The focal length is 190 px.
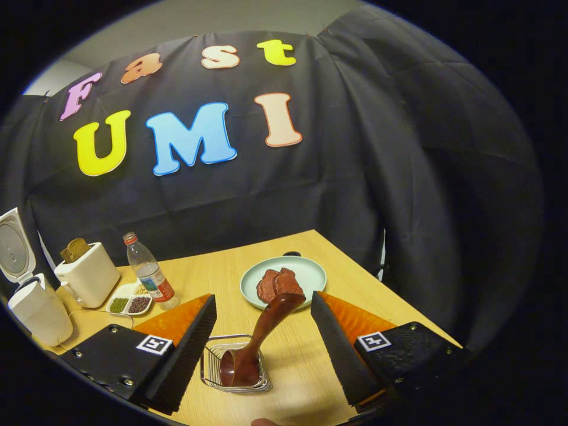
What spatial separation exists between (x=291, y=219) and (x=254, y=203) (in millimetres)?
176

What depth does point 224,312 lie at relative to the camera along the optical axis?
352 millimetres

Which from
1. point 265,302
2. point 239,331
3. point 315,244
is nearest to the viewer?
point 239,331

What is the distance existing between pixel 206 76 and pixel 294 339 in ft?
3.514

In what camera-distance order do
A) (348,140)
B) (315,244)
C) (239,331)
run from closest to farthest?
(239,331) < (315,244) < (348,140)

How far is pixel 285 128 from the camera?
0.735 m

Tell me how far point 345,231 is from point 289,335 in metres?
0.626

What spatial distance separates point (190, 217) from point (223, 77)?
0.732m

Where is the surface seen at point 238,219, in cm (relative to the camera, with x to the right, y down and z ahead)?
(-18.5, 2.9, 75.4)

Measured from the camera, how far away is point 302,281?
1.406 ft

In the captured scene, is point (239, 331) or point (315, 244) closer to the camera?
point (239, 331)

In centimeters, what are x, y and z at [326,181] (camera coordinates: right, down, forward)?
(18.6, -15.2, 80.6)

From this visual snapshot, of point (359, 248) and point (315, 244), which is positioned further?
point (359, 248)

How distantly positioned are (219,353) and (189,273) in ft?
1.124

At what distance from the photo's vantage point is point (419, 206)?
0.584 metres

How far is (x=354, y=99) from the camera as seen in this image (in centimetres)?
66.5

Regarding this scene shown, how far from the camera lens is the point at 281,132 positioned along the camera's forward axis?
0.735 m

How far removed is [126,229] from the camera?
62.2 centimetres

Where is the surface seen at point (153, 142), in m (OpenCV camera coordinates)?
(-0.522, -0.337, 0.593)

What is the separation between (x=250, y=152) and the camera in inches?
28.32

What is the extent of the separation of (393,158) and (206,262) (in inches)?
31.63

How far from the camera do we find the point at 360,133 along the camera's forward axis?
71.1 cm

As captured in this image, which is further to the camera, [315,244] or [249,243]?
[249,243]
